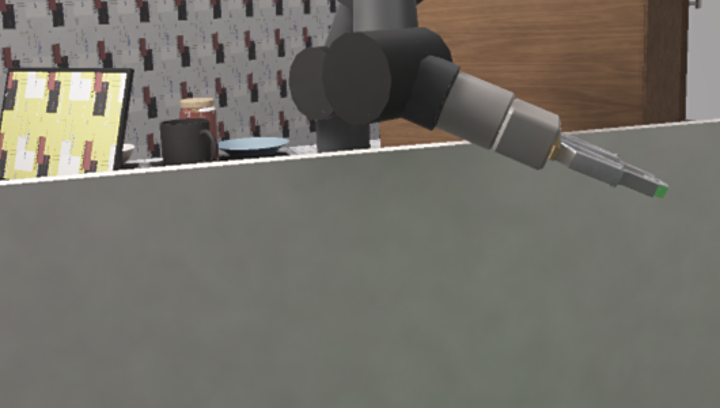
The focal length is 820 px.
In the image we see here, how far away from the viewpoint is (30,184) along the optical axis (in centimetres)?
90.8

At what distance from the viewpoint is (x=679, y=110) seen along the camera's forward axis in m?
1.447

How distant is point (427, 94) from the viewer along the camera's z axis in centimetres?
87.6

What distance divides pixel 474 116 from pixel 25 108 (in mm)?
906

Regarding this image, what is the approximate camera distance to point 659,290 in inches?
46.47

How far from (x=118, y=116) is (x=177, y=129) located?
0.601ft

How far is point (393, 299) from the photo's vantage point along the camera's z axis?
106.7cm

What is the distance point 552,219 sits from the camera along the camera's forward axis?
3.636ft

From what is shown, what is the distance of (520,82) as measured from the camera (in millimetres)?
1330

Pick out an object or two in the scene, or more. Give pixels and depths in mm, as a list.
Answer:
- plate (252, 143): 1759 mm
- mug (188, 142): 1460 mm

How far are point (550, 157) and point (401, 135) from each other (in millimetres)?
634

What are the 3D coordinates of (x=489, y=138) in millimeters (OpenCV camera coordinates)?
(137, -70, 881)

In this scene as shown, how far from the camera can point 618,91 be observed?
1254mm

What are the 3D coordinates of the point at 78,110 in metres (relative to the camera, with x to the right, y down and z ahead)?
(-0.469, -0.154, 1.338)

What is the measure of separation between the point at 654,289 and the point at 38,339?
81.5 centimetres
